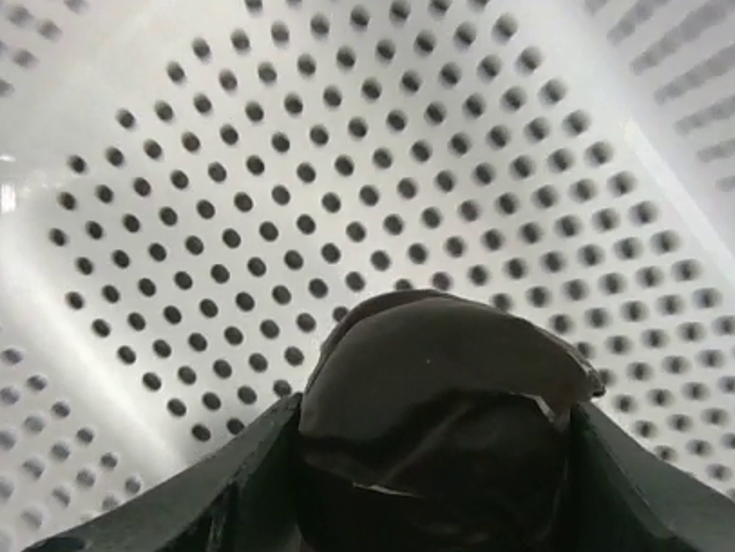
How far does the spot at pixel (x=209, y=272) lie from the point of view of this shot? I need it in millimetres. 237 millimetres
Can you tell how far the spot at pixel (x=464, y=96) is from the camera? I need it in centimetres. 22.1 centimetres
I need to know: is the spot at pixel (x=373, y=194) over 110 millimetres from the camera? yes
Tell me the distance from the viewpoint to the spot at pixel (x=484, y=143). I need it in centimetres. 22.3 centimetres
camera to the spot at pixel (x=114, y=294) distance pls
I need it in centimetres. 24.3 centimetres
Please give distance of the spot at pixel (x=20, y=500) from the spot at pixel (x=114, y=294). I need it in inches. 2.8 inches
